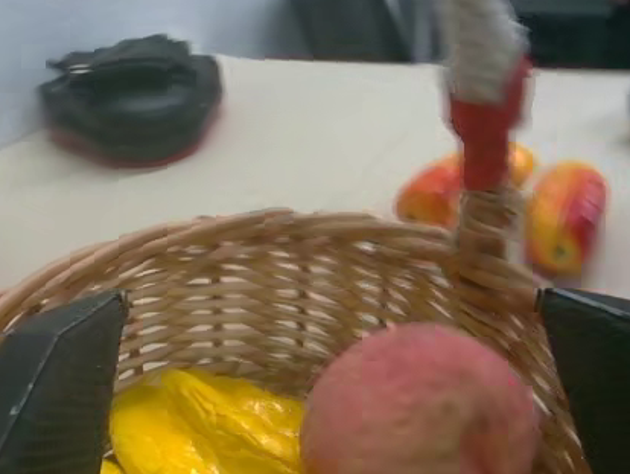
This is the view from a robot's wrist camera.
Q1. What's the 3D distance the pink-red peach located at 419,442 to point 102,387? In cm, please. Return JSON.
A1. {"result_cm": 9.3}

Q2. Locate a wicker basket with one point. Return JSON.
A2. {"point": [235, 265]}

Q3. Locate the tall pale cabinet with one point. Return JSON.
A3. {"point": null}

